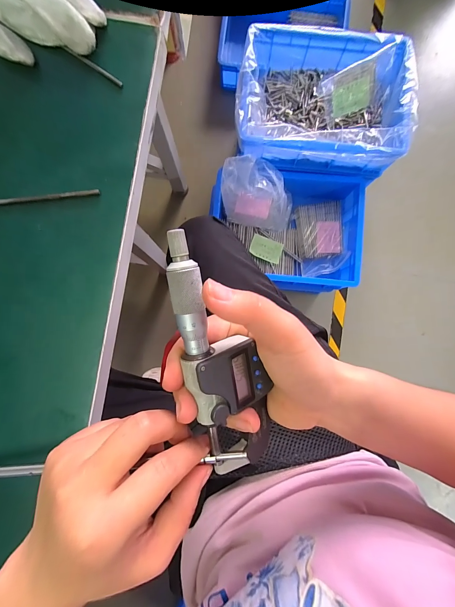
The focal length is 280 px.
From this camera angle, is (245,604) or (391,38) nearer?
(245,604)

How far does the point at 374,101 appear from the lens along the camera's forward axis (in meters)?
0.72

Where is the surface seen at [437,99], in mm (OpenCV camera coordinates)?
(700, -679, 924)

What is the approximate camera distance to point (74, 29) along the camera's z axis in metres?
0.20

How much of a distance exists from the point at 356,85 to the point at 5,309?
0.83 meters

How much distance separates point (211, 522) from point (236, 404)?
0.661ft

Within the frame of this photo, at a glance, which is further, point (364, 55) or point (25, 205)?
point (364, 55)

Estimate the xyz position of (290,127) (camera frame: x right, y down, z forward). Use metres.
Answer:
(0.164, -0.461, 0.728)

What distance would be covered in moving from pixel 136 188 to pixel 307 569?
0.30 metres

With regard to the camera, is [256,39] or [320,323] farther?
[320,323]

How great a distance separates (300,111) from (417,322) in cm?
75.9

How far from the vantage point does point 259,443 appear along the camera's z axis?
197 millimetres

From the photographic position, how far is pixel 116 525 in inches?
5.02

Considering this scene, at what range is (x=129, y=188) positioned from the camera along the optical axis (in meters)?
0.22

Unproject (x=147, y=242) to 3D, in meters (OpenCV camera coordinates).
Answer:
(-0.179, -0.136, 0.619)

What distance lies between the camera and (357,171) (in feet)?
2.41

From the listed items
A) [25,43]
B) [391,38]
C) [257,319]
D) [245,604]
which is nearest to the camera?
[257,319]

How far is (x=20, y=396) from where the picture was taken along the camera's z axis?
0.21m

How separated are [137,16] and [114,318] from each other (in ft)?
0.80

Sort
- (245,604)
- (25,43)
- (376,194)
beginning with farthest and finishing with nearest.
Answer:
(376,194)
(25,43)
(245,604)

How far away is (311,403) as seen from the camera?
16.8cm

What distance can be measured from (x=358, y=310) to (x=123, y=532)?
0.95 metres

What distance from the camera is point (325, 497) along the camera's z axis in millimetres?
257
